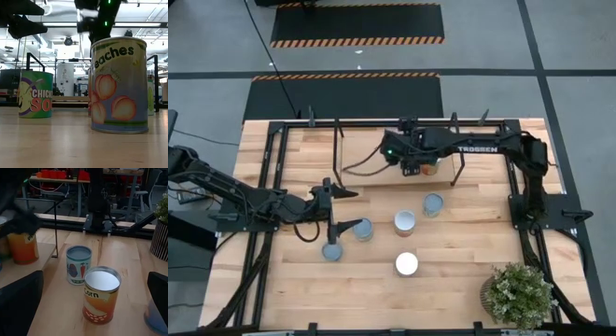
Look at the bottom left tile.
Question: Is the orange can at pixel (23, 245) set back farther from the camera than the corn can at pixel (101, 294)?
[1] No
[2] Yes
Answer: 2

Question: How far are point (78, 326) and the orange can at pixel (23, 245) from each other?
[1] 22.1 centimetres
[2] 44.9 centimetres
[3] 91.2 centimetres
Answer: 1

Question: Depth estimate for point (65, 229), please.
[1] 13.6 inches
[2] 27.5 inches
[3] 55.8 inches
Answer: 2

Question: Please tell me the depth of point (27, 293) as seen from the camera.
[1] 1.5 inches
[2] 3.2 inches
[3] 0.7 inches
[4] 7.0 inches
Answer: 2

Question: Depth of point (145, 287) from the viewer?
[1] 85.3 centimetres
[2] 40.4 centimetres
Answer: 2

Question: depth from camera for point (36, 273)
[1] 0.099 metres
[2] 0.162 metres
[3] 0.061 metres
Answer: 1

